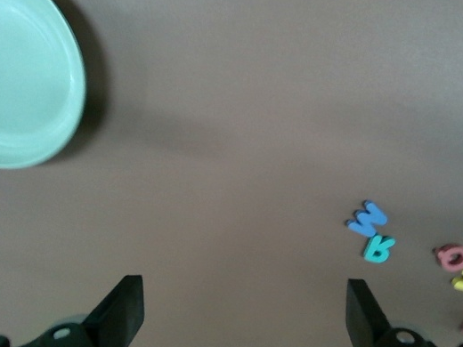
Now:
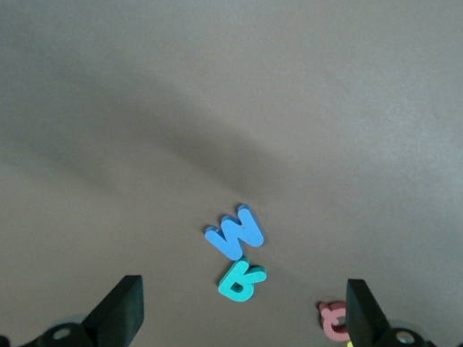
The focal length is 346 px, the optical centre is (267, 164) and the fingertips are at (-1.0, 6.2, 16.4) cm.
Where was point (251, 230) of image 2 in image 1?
[377, 215]
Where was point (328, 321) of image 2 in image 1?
[445, 259]
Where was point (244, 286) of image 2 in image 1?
[381, 251]
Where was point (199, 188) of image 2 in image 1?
[336, 198]
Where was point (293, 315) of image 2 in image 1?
[419, 262]
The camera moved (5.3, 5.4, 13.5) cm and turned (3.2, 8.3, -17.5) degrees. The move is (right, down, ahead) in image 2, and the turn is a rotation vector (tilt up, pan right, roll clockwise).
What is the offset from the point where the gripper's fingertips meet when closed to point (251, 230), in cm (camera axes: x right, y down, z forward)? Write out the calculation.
In image 1: (377, 215)
Lens distortion: small
Without the rotation = (377, 215) rotated by (-3.2, -8.3, 17.5) degrees = (303, 256)
Disparity in x = 303 - 251 = 52 px
Pixels from centre = 303 - 267 = 36 px
Depth = (focal length · move right - pixels from centre · move ahead) / disparity = (346 · 5.3 - 36 · 13.5) / 52 = (1833.8 - 486) / 52 = 1347.8 / 52 = 25.9 cm
Right of the camera = (x - centre x) · depth / focal length = (251 - 267) · 25.9 / 346 = -1.2 cm
Down from the camera = (y - centre y) · depth / focal length = (230 - 164) · 25.9 / 346 = 4.9 cm
From the fingertips = (right, down, depth) - fingertips = (-1.2, 4.9, 25.9) - (-1.0, 6.2, 16.4) = (-0.2, -1.3, 9.5) cm
Would the fingertips close on that exact spot? no
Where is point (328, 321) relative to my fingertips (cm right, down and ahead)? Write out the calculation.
In image 1: (445, 259)
Lens distortion: small
Without the rotation = (445, 259) rotated by (-3.2, -8.3, 17.5) degrees = (352, 314)
Disparity in x = 352 - 328 = 24 px
Pixels from centre = 352 - 267 = 85 px
Depth = (focal length · move right - pixels from centre · move ahead) / disparity = (346 · 5.3 - 85 · 13.5) / 24 = (1833.8 - 1147.5) / 24 = 686.3 / 24 = 28.6 cm
Right of the camera = (x - centre x) · depth / focal length = (328 - 267) · 28.6 / 346 = 5.0 cm
Down from the camera = (y - centre y) · depth / focal length = (321 - 164) · 28.6 / 346 = 13.0 cm
From the fingertips = (right, down, depth) - fingertips = (5.0, 13.0, 28.6) - (-1.0, 6.2, 16.4) = (6.0, 6.8, 12.2) cm
Would the fingertips close on that exact spot? no
